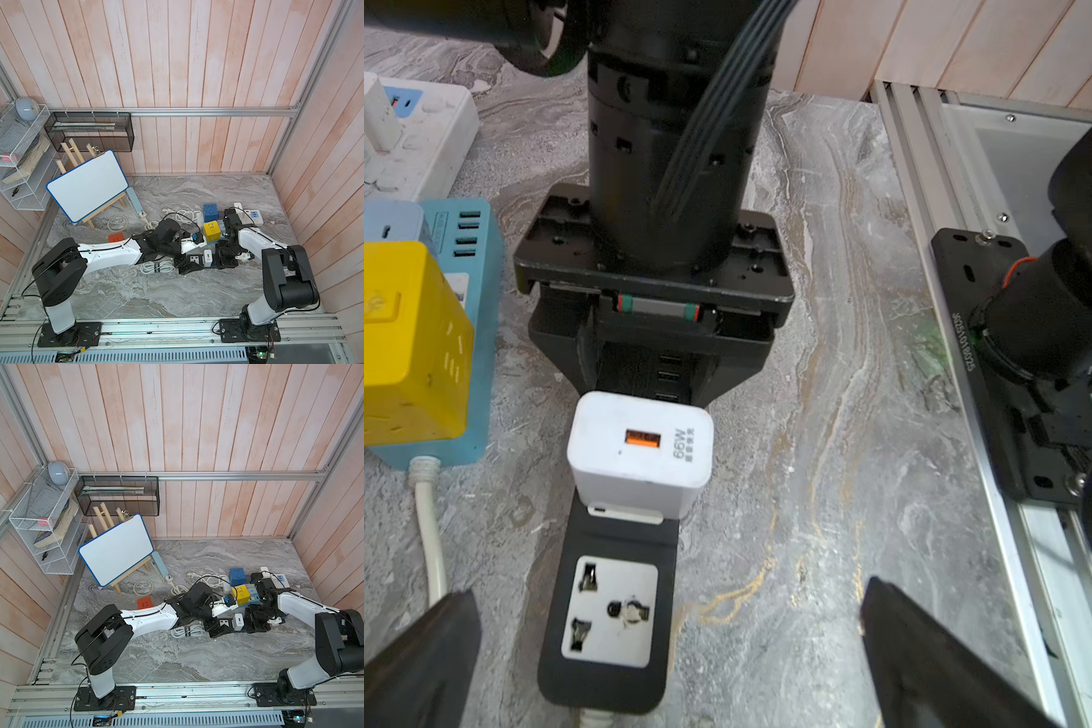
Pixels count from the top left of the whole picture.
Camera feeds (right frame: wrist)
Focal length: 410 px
Does the end effector have to travel left to line up with the empty universal socket located at (608,611)? Write 1 for yes and 0 for no. Answer: 1
how far is the hand from the white charger plug located at (640,453) at the finger tips
Use m. Answer: 0.054 meters
how far do I still have to push forward to be even with the empty universal socket located at (608,611)
Use m. Answer: 0.046 meters
What vertical jog, in the tool frame, puts the fingertips in line with the empty universal socket located at (608,611), in m? Answer: down 0.070 meters
